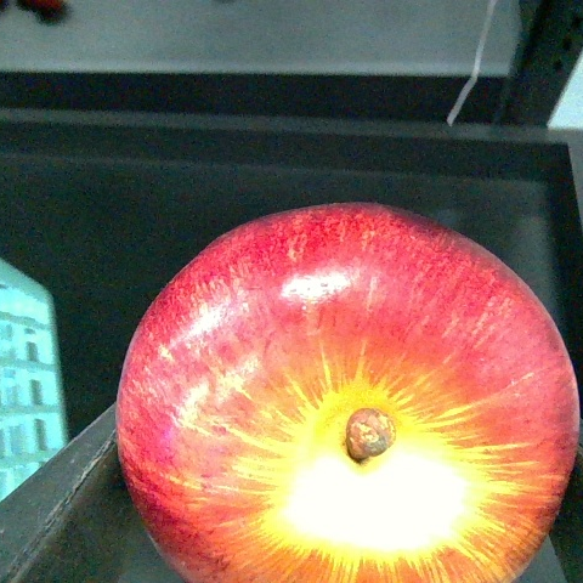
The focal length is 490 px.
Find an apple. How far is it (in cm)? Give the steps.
Position in the image: (349, 409)
Edges: (119, 392), (576, 392)
Size in the image = 576 − 119 = 457 px
True size ≈ 6.7 cm
Depth = focal length × true size / size in the image = 490 × 6.7 / 457 = 7.2 cm
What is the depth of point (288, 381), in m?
0.064
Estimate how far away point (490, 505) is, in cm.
6.6
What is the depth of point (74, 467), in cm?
7.1
